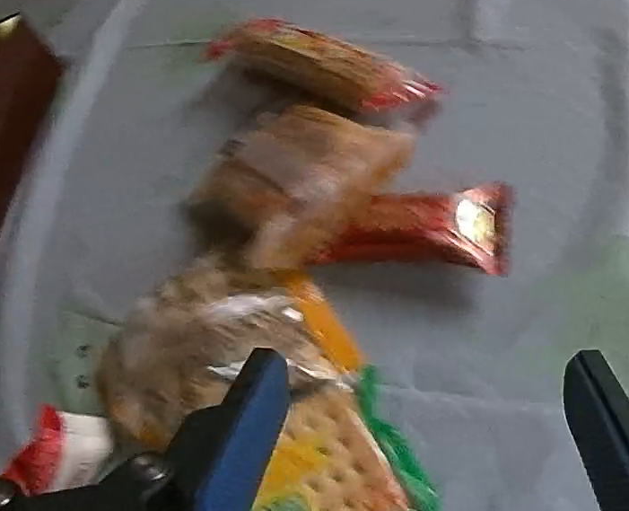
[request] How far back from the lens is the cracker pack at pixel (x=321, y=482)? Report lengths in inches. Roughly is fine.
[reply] 6 inches.
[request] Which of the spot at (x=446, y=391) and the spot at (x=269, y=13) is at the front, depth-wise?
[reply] The spot at (x=446, y=391).
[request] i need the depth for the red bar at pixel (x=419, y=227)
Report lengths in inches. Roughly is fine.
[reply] 8 inches.
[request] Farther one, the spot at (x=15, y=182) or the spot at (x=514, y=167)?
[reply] The spot at (x=15, y=182).
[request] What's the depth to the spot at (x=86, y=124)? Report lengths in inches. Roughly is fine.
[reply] 12 inches.
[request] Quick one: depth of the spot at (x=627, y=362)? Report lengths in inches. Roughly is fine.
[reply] 6 inches.
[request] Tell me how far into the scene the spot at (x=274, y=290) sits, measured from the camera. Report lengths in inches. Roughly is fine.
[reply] 8 inches.
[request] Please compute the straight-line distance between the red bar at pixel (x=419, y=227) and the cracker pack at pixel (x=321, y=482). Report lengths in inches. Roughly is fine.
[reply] 4 inches.
